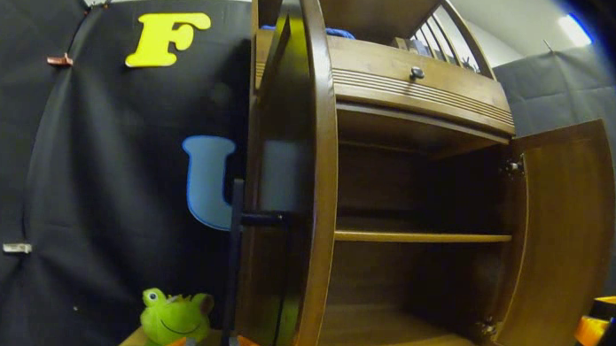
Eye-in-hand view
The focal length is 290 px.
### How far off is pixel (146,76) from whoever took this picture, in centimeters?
80.8

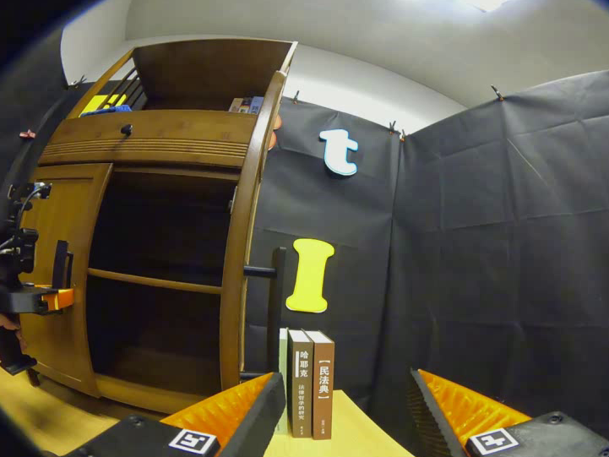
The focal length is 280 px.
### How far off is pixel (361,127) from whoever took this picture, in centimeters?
132.4

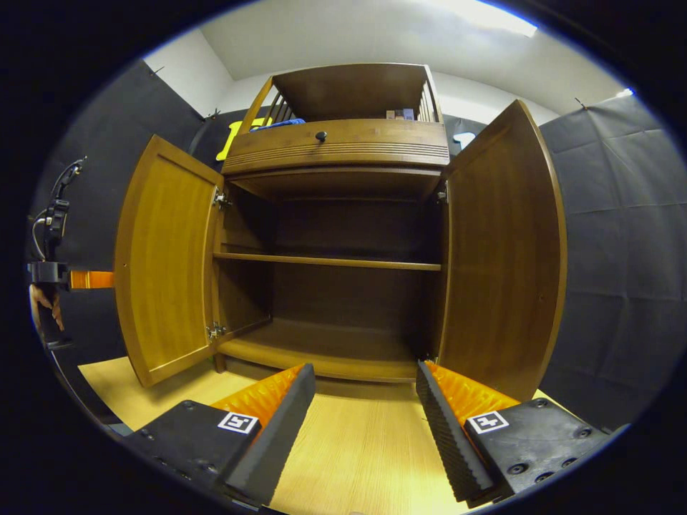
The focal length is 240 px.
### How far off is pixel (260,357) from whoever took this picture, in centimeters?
48.6

